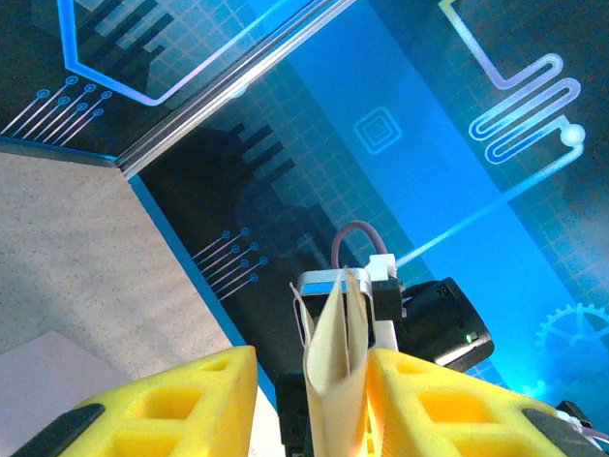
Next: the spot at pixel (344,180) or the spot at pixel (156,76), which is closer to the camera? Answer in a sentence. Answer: Of the two, the spot at pixel (344,180) and the spot at pixel (156,76), the one nearest the camera is the spot at pixel (156,76).
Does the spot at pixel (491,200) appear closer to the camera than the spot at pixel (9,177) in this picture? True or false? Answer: false
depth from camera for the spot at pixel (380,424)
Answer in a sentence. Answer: Looking through the camera, the spot at pixel (380,424) is about 8 centimeters away.
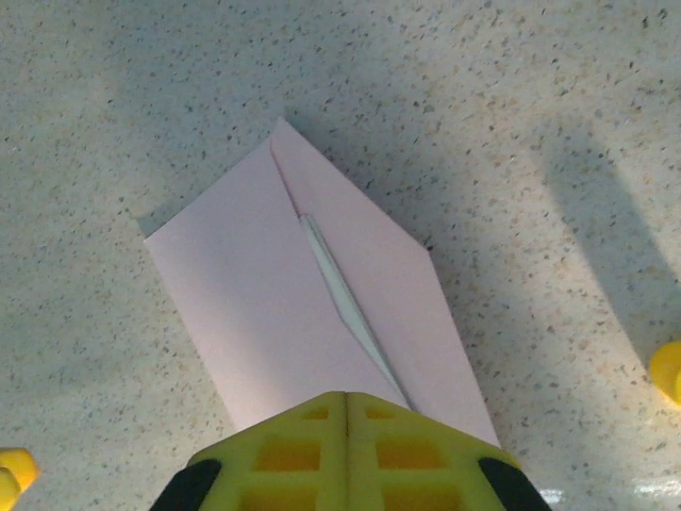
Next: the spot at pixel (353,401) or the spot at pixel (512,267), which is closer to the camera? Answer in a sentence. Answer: Of the two, the spot at pixel (353,401) and the spot at pixel (512,267), the one nearest the camera is the spot at pixel (353,401).
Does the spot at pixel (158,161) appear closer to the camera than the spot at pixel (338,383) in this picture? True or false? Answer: false
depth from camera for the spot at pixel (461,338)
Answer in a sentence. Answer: Looking through the camera, the spot at pixel (461,338) is about 20 centimeters away.
